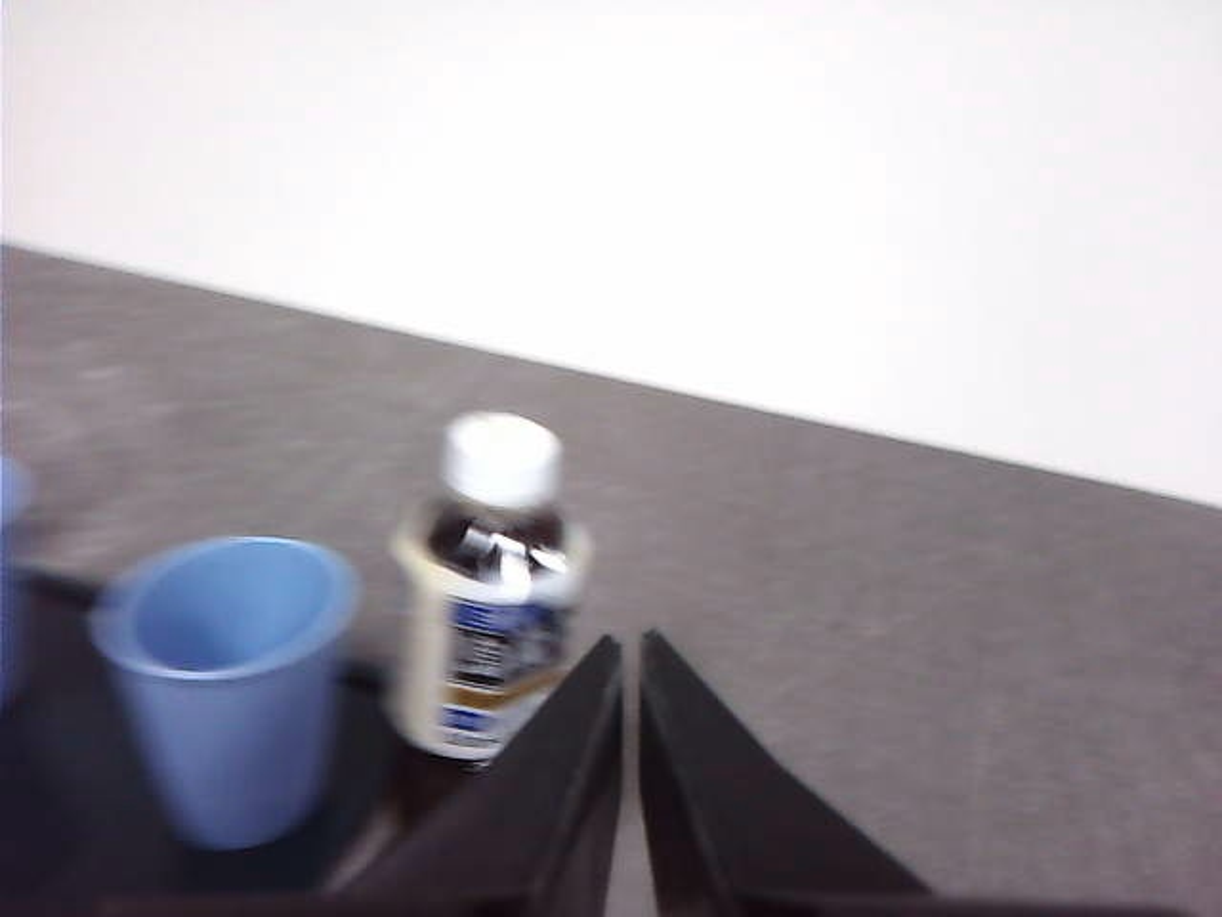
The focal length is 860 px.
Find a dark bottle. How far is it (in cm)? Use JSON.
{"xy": [495, 585], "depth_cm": 26.4}
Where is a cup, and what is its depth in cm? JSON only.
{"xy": [230, 679], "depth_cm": 29.6}
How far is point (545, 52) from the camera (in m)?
0.68
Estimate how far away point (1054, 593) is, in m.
0.60
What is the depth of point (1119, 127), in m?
0.62
